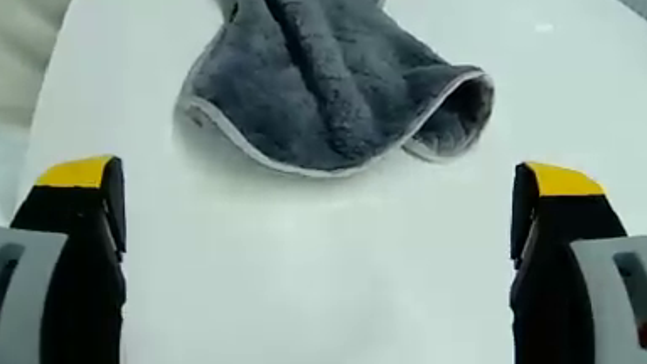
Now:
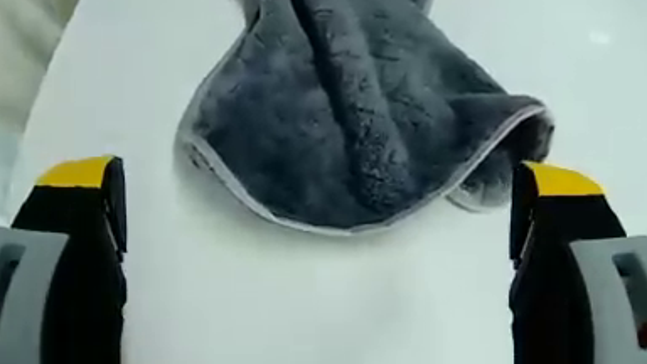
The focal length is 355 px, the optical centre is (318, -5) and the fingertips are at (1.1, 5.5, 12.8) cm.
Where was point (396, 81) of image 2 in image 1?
[357, 58]
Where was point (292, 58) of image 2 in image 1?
[268, 42]
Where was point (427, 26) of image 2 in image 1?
[380, 15]
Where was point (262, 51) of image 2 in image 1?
[242, 35]
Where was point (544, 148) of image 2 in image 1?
[487, 109]
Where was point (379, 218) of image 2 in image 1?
[353, 162]
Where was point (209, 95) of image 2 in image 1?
[201, 73]
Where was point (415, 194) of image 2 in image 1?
[380, 144]
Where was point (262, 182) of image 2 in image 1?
[253, 137]
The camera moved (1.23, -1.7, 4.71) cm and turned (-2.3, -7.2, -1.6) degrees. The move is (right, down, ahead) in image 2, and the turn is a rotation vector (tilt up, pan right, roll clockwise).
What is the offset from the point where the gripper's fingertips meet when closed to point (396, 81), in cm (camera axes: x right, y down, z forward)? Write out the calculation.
Same point in image 1: (357, 58)
Lens distortion: small
Without the rotation = (357, 58) rotated by (2.3, 7.2, 1.6) degrees = (401, 46)
Parallax in y = 46 - 81 = -35 px
Pixels from centre = 46 - (-5) = 51 px
Depth = (focal length * move down - pixels from centre * move ahead) / parallax = (355 * (-1.7) - 51 * 4.71) / (-35) = (-603.5 - 240.21) / (-35) = -843.71 / (-35) = 24.1 cm
Right of the camera ≈ 5.5 cm
Down from the camera ≈ 6.0 cm
Offset = (right, down, depth) - fingertips = (5.5, 6.0, 24.1) - (1.1, 5.5, 12.8) = (4.4, 0.5, 11.3) cm
Is that point where the fingertips would close? no
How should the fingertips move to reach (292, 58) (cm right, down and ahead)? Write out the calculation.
Same point in image 1: (268, 42)
Lens distortion: small
Without the rotation = (268, 42) rotated by (2.3, 7.2, 1.6) degrees = (312, 26)
Parallax in y = 26 - 58 = -32 px
Pixels from centre = 26 - (-5) = 31 px
Depth = (focal length * move down - pixels from centre * move ahead) / parallax = (355 * (-1.7) - 31 * 4.71) / (-32) = (-603.5 - 146.01) / (-32) = -749.51 / (-32) = 23.4 cm
Right of the camera = (x - centre x) * depth / focal length = (292 - 318) * 23.4 / 355 = -1.7 cm
Down from the camera = (y - centre y) * depth / focal length = (58 - (-5)) * 23.4 / 355 = 4.2 cm
Offset = (right, down, depth) - fingertips = (-1.7, 4.2, 23.4) - (1.1, 5.5, 12.8) = (-2.8, -1.3, 10.6) cm
Is that point where the fingertips would close? no
